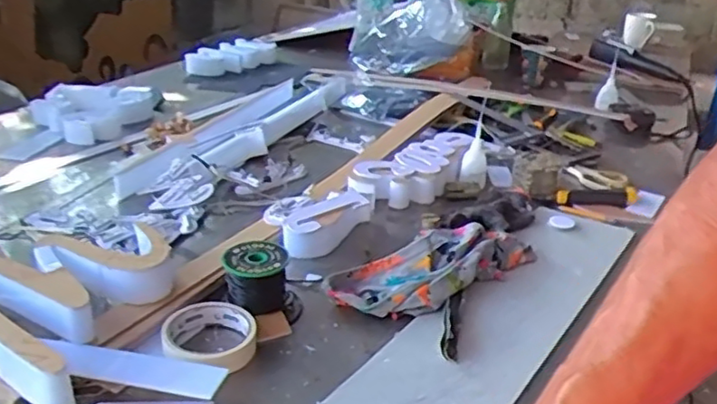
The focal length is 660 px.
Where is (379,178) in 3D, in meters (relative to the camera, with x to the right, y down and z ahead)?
(0.031, -0.034, 0.963)

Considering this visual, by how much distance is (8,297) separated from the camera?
2.217ft

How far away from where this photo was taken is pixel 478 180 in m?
1.042

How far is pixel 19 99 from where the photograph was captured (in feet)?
4.247

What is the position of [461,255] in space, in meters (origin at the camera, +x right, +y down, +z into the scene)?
(0.120, 0.063, 0.764)

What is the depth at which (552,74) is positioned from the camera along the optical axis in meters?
1.650

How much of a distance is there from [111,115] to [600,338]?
1053 mm

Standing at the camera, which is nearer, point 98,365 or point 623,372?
point 623,372

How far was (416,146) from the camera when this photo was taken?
43.46 inches

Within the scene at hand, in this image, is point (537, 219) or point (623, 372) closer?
point (623, 372)

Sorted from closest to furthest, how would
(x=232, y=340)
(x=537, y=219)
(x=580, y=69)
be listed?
1. (x=232, y=340)
2. (x=537, y=219)
3. (x=580, y=69)

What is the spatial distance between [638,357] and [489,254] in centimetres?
45.8

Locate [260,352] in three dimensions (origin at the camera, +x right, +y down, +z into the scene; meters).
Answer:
(-0.098, 0.150, 0.653)

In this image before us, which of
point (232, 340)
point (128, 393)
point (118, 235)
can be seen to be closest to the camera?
point (128, 393)

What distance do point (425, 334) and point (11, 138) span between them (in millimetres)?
889

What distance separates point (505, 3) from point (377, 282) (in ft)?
4.083

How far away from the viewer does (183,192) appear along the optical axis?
36.40 inches

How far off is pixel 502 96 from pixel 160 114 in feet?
2.343

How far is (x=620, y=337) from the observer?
331mm

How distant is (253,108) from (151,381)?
81.7 cm

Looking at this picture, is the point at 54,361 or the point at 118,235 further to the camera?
the point at 118,235

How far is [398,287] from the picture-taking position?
2.357 ft

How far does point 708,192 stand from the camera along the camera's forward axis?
1.124ft
